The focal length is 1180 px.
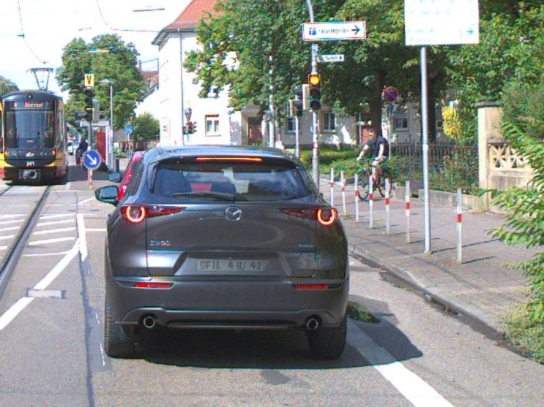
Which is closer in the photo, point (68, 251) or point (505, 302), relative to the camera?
point (505, 302)

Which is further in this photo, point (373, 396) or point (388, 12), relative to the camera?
point (388, 12)

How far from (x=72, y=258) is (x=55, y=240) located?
2.92m

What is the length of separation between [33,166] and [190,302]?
3783cm

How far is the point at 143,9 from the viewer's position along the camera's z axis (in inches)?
2445

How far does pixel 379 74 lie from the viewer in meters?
49.0

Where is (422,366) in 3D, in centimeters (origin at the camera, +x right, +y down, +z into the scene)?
(109, 113, 882)

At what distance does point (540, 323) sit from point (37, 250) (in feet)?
29.1

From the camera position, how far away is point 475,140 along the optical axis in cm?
2557

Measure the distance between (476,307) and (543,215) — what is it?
2979 mm

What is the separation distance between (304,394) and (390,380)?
2.18 feet

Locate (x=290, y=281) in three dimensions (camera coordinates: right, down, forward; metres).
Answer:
(0.12, 0.51, 8.15)

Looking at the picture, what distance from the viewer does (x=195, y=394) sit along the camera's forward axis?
773 centimetres

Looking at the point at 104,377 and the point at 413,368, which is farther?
the point at 413,368

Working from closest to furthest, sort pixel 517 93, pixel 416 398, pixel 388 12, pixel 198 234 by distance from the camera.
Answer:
pixel 416 398 → pixel 198 234 → pixel 517 93 → pixel 388 12

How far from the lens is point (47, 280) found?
13413mm

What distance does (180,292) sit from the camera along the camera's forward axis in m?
8.04

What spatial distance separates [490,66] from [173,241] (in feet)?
55.6

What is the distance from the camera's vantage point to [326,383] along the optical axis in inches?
312

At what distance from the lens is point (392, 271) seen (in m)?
15.7

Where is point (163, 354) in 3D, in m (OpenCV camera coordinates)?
(-0.76, 1.02, 8.34)

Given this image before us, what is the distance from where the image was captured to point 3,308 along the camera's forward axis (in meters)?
11.0

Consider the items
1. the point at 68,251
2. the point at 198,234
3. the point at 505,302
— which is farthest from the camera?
the point at 68,251
